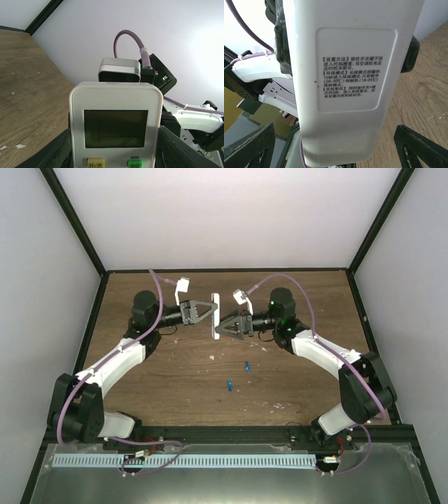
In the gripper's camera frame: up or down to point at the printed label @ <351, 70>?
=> up
